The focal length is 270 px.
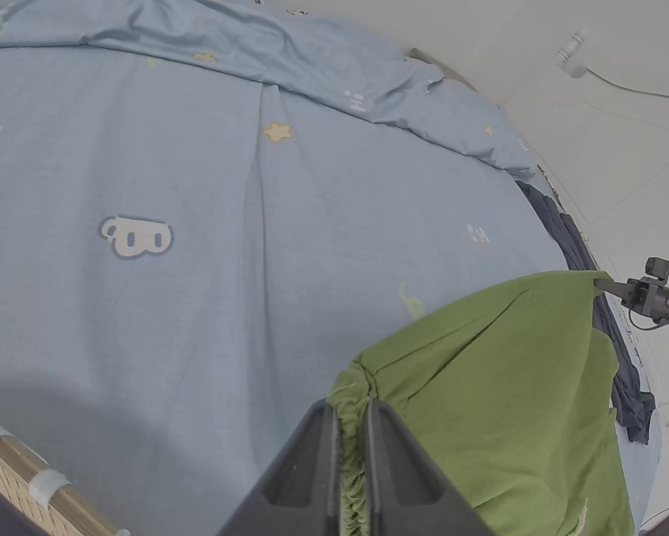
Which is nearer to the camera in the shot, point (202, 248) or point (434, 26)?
point (202, 248)

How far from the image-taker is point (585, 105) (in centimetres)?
68.6

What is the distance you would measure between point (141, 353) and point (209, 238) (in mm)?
91

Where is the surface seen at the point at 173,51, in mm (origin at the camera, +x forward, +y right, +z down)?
(280, -225, -292)

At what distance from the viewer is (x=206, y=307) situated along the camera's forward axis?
16.6 centimetres

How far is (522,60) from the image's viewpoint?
0.954m

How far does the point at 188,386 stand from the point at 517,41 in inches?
70.70

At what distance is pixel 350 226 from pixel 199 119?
0.193 m

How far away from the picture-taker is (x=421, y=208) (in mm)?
331

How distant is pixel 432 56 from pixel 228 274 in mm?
1655

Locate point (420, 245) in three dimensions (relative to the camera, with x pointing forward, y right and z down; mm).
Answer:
(291, 95, -24)

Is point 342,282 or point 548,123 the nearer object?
point 342,282

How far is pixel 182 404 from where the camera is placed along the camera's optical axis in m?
0.132

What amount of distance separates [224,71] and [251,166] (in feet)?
0.651

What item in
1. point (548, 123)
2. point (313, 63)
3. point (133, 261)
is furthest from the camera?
point (548, 123)

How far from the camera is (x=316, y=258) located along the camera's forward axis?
0.224m

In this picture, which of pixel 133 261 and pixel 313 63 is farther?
pixel 313 63

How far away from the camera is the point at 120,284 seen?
14.7 cm

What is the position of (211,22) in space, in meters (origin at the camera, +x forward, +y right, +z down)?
(0.290, -0.184, -0.349)

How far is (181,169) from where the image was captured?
208 mm

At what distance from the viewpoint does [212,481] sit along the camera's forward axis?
4.63 inches

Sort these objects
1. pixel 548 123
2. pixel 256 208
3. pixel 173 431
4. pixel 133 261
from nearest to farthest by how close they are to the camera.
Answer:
pixel 173 431
pixel 133 261
pixel 256 208
pixel 548 123

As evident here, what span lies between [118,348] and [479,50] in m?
1.900
